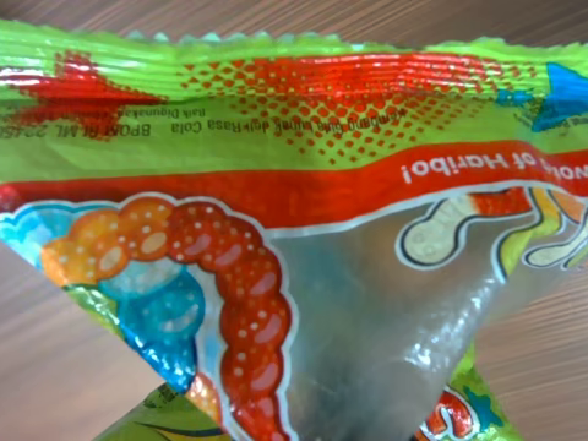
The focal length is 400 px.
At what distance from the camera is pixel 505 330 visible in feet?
0.762

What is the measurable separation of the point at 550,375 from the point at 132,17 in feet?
1.074

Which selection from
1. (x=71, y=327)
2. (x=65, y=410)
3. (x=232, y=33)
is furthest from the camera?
(x=65, y=410)

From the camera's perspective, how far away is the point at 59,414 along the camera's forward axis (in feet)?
1.112

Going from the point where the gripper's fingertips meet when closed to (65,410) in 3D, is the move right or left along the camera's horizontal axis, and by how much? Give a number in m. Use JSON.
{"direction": "left", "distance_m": 0.192}

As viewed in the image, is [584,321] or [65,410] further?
[65,410]

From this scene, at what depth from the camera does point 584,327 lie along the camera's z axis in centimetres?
22.1

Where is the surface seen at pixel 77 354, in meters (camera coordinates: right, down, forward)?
(-0.163, 0.102, 0.315)

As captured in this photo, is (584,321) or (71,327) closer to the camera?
(584,321)

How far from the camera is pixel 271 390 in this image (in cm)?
6.1

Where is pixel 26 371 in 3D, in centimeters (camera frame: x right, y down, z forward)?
(-21.0, 12.0, 33.2)

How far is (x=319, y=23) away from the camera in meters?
0.208

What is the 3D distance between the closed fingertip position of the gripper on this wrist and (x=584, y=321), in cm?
20.8

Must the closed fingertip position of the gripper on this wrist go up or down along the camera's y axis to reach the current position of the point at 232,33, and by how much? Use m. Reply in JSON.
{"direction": "up", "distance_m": 0.136}

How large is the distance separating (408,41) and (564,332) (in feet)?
0.632

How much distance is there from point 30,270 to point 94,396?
0.110 metres

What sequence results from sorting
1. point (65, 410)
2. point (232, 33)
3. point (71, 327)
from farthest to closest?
point (65, 410) > point (71, 327) > point (232, 33)

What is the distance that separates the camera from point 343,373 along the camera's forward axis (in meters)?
0.064

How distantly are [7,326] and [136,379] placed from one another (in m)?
0.107

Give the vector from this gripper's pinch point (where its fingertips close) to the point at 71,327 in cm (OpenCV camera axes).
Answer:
(-17.2, 4.5, 21.4)

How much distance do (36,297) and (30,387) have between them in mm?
87

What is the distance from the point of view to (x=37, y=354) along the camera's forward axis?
0.324 meters

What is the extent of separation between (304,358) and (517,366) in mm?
233

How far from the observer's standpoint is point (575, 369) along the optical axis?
0.752 ft

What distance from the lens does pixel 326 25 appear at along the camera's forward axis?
0.679 ft

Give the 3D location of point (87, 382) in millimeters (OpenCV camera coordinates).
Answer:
(-159, 126, 321)
